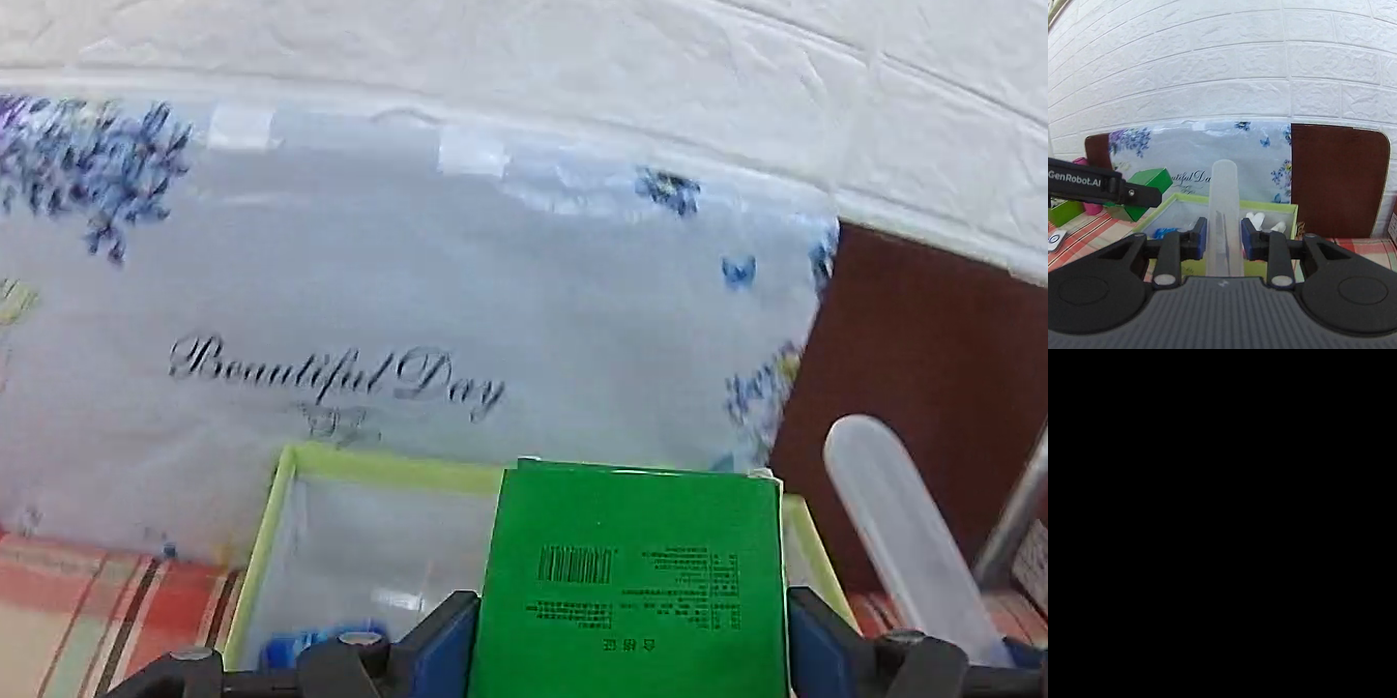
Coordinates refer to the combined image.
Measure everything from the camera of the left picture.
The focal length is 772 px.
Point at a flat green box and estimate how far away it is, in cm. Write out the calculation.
Position in the image: (632, 607)
Opposite edges: (479, 610), (786, 618)
Apparent size = √((786 − 479)² + (618 − 610)²) = 307 px
True size ≈ 5.6 cm
Distance from the camera = focal length × true size / apparent size = 772 × 5.6 / 307 = 14.1 cm
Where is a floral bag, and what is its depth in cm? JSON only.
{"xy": [353, 338], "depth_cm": 34.8}
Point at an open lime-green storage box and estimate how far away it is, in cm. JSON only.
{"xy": [260, 545], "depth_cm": 29.8}
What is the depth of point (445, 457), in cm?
39.0
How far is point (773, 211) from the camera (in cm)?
36.3
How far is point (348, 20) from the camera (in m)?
0.29
